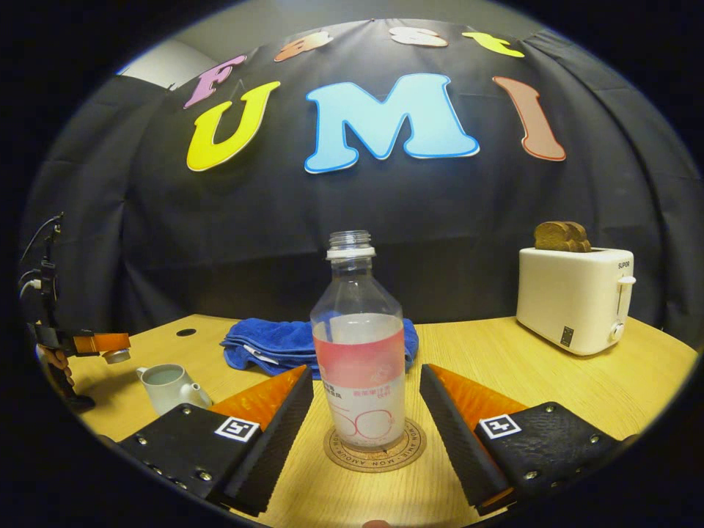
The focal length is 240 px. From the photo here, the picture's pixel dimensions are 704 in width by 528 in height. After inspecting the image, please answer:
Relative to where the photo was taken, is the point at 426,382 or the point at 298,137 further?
the point at 298,137

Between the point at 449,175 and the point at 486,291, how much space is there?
0.268 m

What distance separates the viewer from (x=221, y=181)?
525 mm

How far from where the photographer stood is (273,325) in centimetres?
41.4

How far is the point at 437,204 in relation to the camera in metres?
0.411

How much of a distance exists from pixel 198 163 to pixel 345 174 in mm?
477

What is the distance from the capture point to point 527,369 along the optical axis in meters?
0.215

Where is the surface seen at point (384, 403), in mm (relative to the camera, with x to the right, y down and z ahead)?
(19, 99, 124)

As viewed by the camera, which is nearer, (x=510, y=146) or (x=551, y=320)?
(x=551, y=320)

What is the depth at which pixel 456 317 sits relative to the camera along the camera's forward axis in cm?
43.7

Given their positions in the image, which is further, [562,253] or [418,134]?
[418,134]

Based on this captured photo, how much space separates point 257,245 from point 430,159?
42.5cm

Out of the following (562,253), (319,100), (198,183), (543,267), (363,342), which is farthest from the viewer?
(198,183)

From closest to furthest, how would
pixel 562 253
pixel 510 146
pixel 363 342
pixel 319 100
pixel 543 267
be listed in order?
pixel 363 342, pixel 562 253, pixel 543 267, pixel 510 146, pixel 319 100

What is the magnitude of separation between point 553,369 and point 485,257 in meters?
0.271

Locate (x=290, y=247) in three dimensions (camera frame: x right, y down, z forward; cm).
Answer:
(-13.1, -4.0, 49.4)

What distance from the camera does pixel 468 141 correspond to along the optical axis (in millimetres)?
379

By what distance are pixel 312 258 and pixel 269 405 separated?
40.5 centimetres

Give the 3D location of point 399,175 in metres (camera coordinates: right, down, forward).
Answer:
(0.089, -0.193, 0.420)

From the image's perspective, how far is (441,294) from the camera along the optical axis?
1.430 ft

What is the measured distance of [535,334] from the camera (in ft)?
0.997

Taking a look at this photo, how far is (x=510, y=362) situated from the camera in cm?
24.6

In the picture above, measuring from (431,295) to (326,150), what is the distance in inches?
15.71
